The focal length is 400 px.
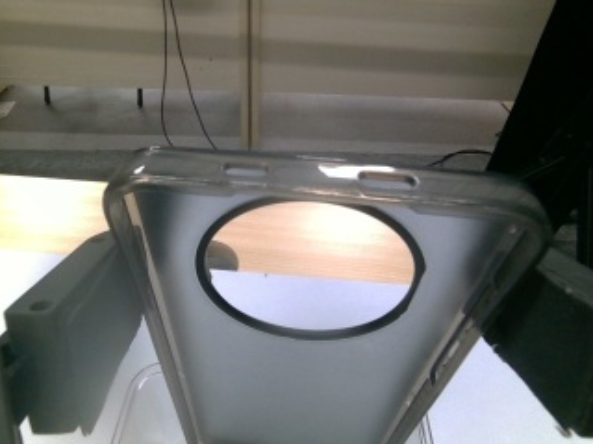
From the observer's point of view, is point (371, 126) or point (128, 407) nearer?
point (128, 407)

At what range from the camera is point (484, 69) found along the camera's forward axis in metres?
1.329

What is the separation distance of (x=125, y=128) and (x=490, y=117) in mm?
1563

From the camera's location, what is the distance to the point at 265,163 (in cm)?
6.1

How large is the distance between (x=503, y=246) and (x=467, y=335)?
0.026 m

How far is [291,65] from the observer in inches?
51.43

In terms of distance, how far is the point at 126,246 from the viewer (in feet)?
0.223

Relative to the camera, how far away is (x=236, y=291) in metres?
0.252

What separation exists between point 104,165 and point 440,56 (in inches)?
47.81

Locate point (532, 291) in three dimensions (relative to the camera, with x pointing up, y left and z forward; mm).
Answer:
(-13, -44, 77)

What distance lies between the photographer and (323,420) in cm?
13.9

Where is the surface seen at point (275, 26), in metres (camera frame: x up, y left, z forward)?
(0.595, 0.066, 1.219)

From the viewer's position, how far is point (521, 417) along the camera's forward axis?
21.1 cm

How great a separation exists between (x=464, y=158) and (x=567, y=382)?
64.57 inches

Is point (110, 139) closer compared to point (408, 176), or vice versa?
point (408, 176)

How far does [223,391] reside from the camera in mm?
121

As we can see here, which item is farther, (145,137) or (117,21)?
(145,137)
